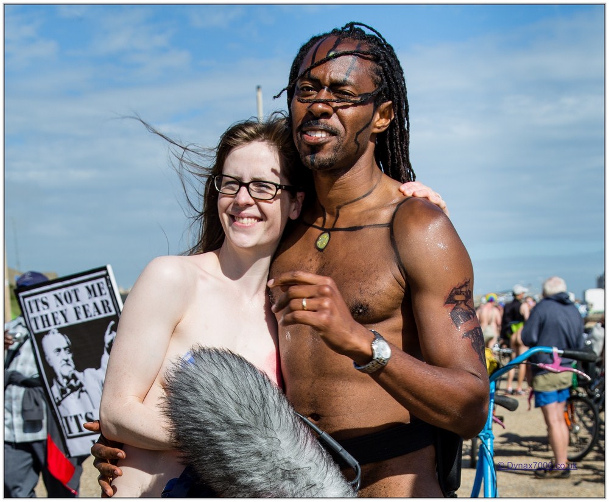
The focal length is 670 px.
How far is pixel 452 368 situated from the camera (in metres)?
2.26

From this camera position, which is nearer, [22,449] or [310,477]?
[310,477]

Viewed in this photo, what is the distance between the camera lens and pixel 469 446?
9.98 meters

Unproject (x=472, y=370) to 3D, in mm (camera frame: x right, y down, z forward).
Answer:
(572, 406, 2279)

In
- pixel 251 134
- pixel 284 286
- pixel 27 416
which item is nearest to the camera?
pixel 284 286

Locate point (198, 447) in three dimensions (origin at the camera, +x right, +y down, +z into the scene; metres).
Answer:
(-0.33, 0.61, 2.07)

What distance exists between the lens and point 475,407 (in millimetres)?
2250

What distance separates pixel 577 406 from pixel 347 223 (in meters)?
7.77

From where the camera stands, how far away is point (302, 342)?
8.71 feet

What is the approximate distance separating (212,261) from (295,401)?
2.45 ft

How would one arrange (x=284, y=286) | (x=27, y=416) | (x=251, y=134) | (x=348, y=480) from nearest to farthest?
(x=284, y=286) < (x=348, y=480) < (x=251, y=134) < (x=27, y=416)

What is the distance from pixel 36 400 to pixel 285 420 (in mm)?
4356

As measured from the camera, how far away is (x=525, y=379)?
51.6 ft

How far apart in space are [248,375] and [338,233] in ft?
2.68

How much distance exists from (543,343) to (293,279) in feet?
23.4

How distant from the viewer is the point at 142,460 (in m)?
2.66

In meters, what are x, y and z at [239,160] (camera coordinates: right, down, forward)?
(-0.28, -0.39, 2.89)

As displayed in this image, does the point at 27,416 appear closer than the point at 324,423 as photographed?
No

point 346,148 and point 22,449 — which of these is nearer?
point 346,148

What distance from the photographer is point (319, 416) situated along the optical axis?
257 cm

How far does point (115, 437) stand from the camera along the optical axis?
2641 millimetres

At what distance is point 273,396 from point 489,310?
14.1 metres

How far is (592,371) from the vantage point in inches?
374
